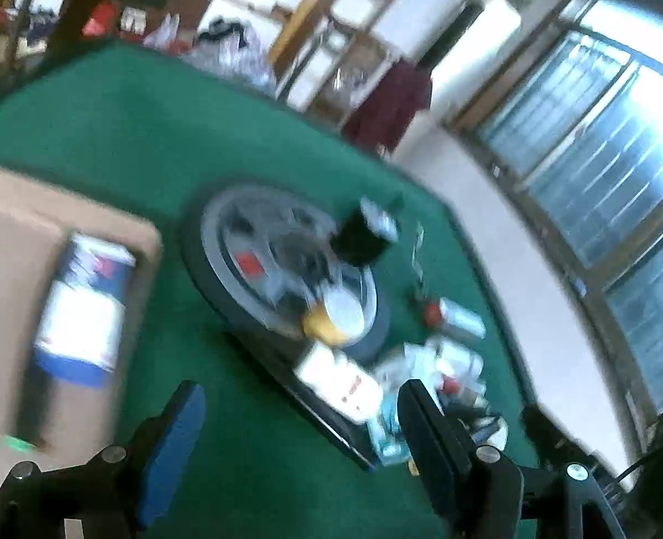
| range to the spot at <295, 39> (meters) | 1.602 |
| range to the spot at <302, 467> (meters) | 0.187 |
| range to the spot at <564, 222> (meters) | 1.226 |
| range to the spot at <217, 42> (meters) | 1.350 |
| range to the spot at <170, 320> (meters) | 0.199 |
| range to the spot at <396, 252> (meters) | 0.451 |
